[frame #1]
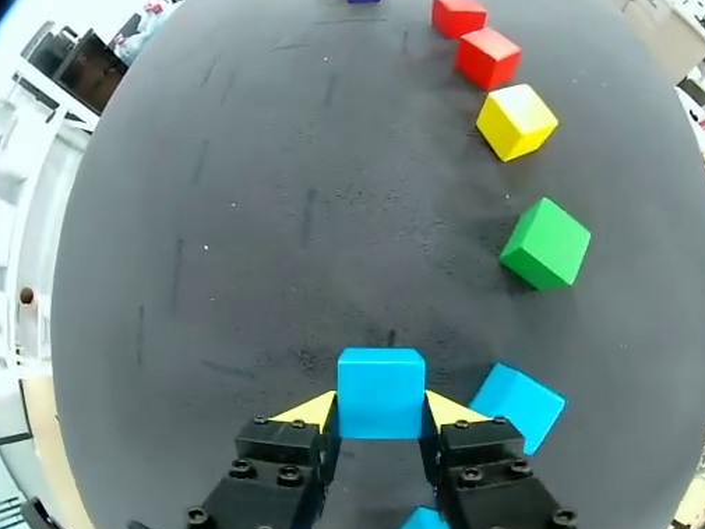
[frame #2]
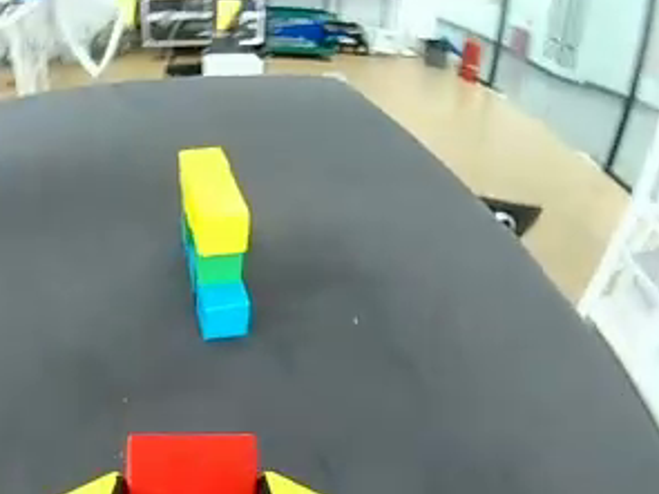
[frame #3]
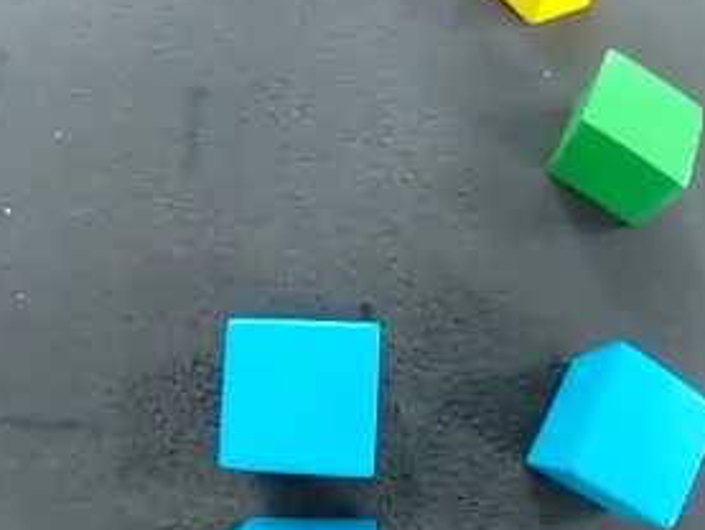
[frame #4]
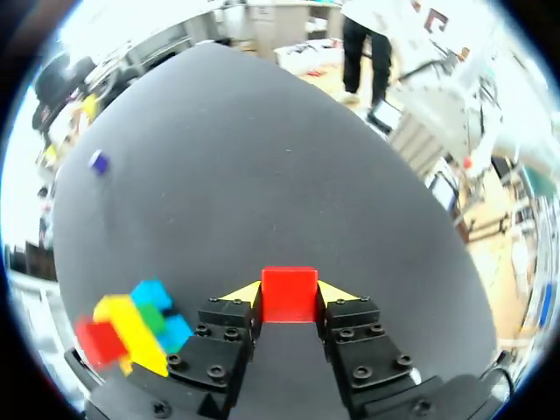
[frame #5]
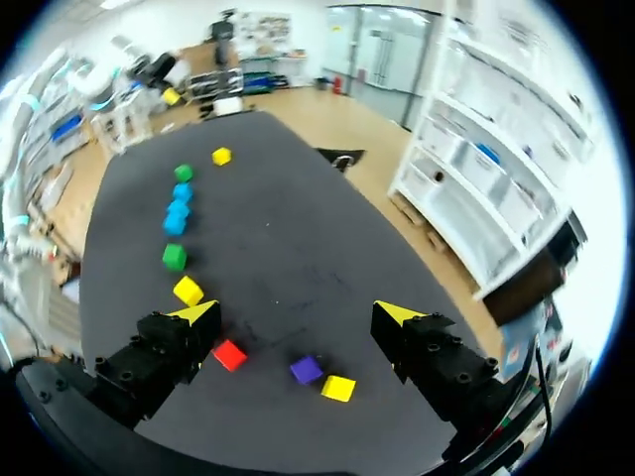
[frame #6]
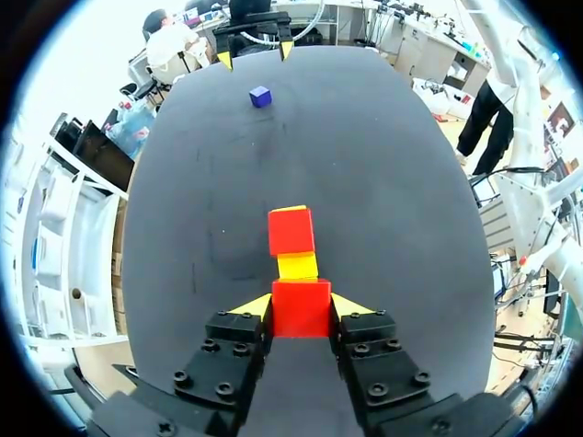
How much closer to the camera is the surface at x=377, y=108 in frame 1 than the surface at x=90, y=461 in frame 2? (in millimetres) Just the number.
51
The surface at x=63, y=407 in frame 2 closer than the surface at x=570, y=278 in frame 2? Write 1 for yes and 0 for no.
1
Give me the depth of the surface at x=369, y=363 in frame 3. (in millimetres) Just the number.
104
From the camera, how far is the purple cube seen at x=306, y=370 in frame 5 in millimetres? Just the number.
215
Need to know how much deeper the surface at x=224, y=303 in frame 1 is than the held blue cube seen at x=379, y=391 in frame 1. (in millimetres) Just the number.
61
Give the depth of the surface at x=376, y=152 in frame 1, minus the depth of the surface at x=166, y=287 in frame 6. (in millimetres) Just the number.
-86
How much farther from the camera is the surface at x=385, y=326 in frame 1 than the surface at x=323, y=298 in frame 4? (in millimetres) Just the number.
54
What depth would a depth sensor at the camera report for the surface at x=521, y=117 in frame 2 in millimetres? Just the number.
3883
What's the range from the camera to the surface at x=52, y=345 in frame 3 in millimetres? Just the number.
136
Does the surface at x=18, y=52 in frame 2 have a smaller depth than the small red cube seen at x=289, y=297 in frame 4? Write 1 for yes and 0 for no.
0
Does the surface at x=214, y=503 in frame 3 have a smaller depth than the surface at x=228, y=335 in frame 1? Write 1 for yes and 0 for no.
1
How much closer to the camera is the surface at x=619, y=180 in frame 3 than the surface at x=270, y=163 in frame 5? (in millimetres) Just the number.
395
